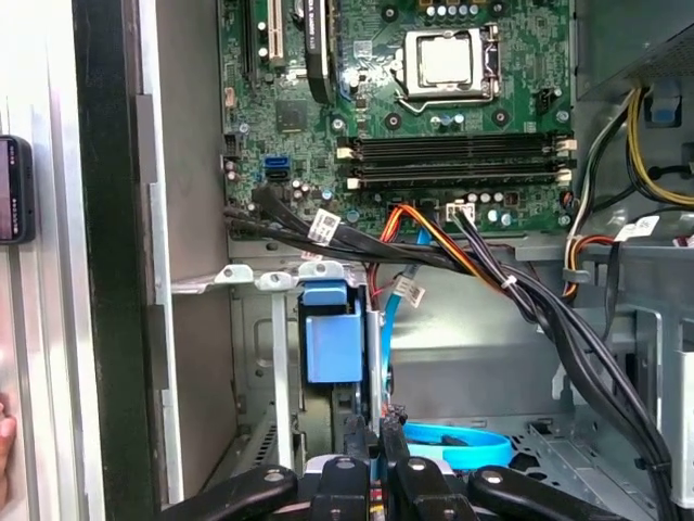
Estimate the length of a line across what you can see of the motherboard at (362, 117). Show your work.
Real size ≈ 24.2 cm
Endpoints: (225, 117), (570, 117)
Size in pixels = 570 − 225 = 345 px
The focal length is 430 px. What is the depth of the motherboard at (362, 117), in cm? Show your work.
Distance from the camera = focal length × real size / size in pixels = 430 × 24.2 / 345 = 30.2 cm
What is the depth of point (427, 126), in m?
0.300
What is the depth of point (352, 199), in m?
0.302
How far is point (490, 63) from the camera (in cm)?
29.6
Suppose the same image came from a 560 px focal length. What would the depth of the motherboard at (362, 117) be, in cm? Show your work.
Distance from the camera = focal length × real size / size in pixels = 560 × 24.2 / 345 = 39.3 cm
